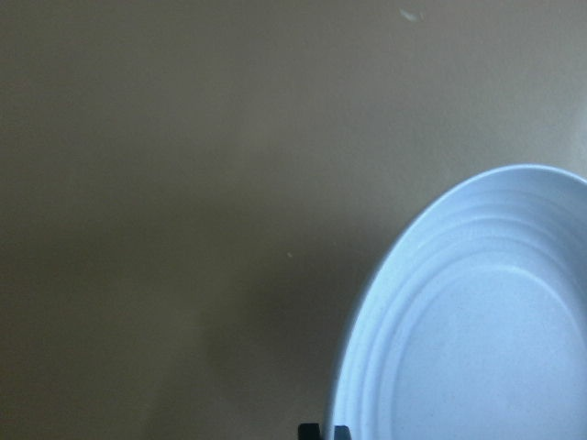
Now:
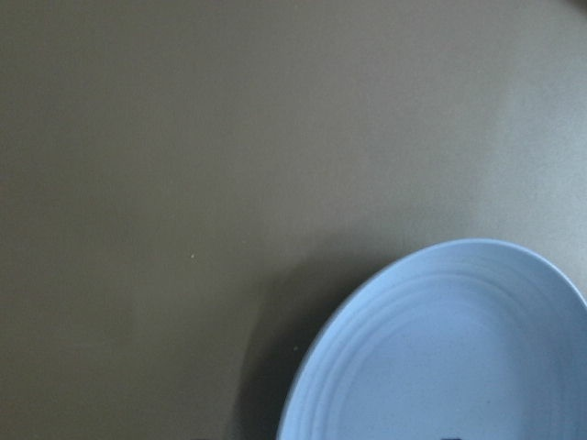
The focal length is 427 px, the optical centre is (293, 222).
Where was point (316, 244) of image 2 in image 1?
hidden
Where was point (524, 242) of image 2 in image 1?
out of view
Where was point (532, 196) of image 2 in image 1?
out of view
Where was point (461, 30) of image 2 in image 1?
[536, 43]
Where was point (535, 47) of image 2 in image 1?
out of view
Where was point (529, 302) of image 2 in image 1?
out of view
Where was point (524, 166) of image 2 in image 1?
out of view
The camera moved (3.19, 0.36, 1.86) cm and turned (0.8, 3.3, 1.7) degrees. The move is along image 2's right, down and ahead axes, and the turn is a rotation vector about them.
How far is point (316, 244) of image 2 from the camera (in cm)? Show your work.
Match in image 1: hidden, so can't triangulate
Depth by eye ≈ 22.7 cm
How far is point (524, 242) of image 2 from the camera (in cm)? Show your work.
Match in image 1: out of view, so can't triangulate
Depth by eye ≈ 27.7 cm
